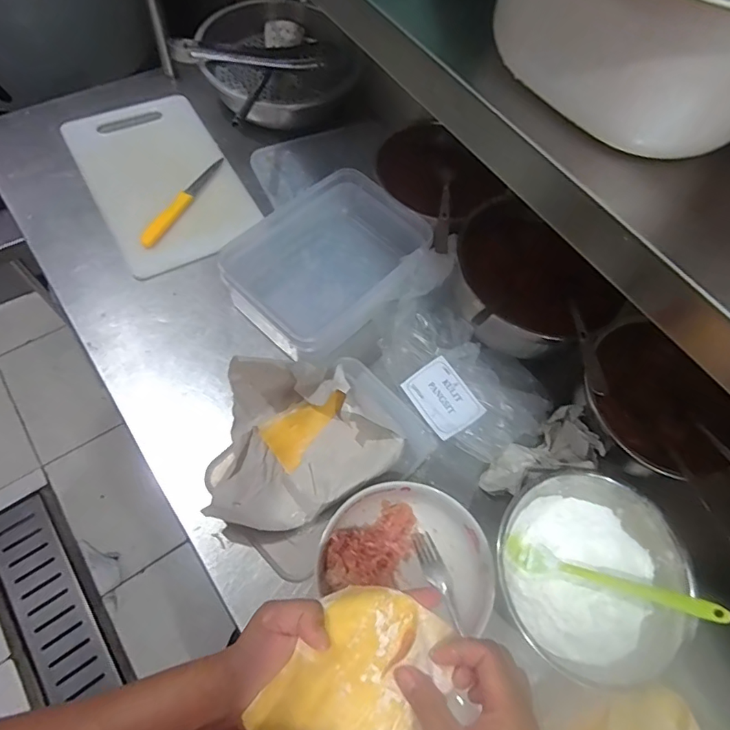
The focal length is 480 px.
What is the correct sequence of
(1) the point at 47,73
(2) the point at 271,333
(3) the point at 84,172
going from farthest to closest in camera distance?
(1) the point at 47,73 > (3) the point at 84,172 > (2) the point at 271,333

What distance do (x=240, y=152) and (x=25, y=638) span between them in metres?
1.196

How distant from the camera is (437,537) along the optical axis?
1.724ft

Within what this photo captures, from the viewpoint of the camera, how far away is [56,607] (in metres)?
1.165

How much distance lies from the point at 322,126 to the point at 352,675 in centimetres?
73.8

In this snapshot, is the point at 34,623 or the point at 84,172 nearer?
the point at 84,172

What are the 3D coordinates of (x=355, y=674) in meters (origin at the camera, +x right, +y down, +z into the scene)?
(-0.006, 0.206, 0.321)

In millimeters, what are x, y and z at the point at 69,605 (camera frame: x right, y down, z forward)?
(-717, 582, 1169)

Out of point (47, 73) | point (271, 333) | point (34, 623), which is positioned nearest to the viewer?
point (271, 333)

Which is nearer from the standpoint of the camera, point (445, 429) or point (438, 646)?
point (438, 646)

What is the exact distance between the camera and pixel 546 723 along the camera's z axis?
0.458 meters

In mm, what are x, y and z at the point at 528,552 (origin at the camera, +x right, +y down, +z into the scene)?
(175, 201, 518)

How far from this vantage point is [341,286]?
640 mm

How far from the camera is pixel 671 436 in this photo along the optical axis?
51.3cm

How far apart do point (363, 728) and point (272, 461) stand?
28.2 cm

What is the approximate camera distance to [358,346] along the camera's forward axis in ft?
2.015

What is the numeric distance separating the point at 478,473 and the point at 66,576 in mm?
1151

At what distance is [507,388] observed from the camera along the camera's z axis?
588mm

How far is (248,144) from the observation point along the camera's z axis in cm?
75.3

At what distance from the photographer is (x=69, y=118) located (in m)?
0.741

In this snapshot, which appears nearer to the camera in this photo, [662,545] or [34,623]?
[662,545]

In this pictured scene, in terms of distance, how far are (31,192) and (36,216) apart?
0.044 meters

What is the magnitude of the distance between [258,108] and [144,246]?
0.279 m
